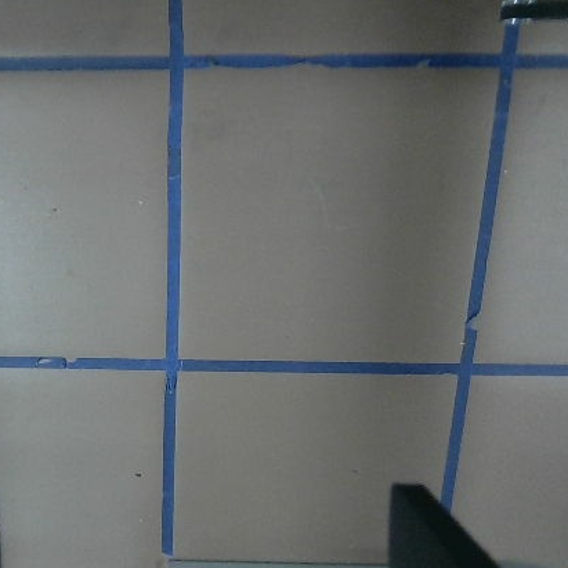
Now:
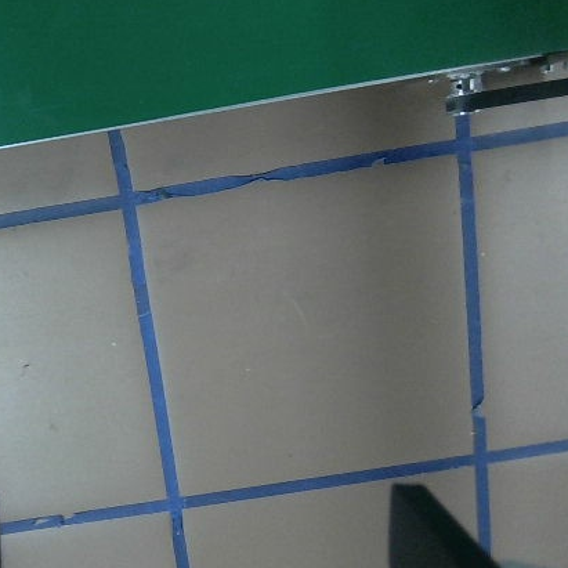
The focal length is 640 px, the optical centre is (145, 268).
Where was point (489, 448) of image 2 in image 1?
[476, 360]
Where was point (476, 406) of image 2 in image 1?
[470, 318]
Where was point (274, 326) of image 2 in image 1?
[294, 209]
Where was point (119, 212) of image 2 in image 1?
[166, 72]
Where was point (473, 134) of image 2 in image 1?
[519, 51]
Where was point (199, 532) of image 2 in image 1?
[190, 395]
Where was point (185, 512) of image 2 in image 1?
[181, 374]
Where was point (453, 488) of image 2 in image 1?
[434, 392]
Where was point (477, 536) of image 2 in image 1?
[447, 442]
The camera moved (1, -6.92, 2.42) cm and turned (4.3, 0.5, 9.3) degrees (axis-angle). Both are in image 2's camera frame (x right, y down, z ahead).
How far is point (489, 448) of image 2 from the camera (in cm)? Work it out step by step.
In image 1: (476, 360)
Lens distortion: small
With the camera's turn undone = (476, 360) rotated by (-4.3, -0.5, -9.3) degrees = (487, 354)
Shift in y = 354 - 448 = -94 px
Pixels from centre = 354 - 268 = 86 px
Depth = (focal length × move down - pixels from centre × move ahead) / shift = (640 × (-6.92) - 86 × 2.42) / (-94) = (-4428.8 - 208.12) / (-94) = -4636.92 / (-94) = 49.3 cm
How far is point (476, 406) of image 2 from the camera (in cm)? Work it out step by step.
In image 1: (470, 318)
Lens distortion: small
With the camera's turn undone = (470, 318) rotated by (-4.3, -0.5, -9.3) degrees = (473, 313)
Shift in y = 313 - 406 = -93 px
Pixels from centre = 313 - 268 = 45 px
Depth = (focal length × move down - pixels from centre × move ahead) / shift = (640 × (-6.92) - 45 × 2.42) / (-93) = (-4428.8 - 108.9) / (-93) = -4537.7 / (-93) = 48.8 cm
